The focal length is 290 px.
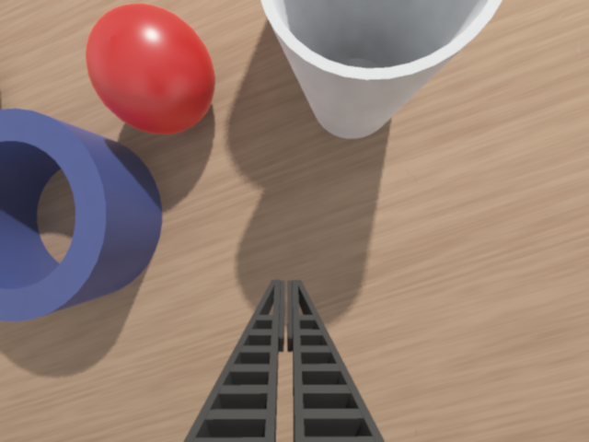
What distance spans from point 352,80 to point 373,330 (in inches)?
5.59

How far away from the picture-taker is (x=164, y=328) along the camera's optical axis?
0.190 meters

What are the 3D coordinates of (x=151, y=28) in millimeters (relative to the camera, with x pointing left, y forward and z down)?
(64, 129, -86)

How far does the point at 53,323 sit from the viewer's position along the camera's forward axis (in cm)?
19.9

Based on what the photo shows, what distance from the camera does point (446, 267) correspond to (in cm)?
16.8

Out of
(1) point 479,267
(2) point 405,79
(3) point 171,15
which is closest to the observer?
(2) point 405,79

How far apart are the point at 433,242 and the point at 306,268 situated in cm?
7.6

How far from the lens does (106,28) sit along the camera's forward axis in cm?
12.8

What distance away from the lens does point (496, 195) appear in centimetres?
16.5

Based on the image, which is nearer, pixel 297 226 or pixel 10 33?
pixel 297 226

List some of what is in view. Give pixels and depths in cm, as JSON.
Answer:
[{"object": "cup", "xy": [370, 46], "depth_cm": 15.9}, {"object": "ball", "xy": [150, 68], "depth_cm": 13.0}]

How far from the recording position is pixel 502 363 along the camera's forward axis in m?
0.165

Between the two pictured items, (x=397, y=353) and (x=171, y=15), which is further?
(x=397, y=353)

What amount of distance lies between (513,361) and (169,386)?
20.8 cm

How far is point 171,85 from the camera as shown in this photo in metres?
0.137

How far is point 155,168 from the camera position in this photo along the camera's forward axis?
0.190 metres

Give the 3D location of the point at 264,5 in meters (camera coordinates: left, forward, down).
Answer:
(0.009, 0.084, -0.062)

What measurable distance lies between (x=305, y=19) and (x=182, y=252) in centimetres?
14.6
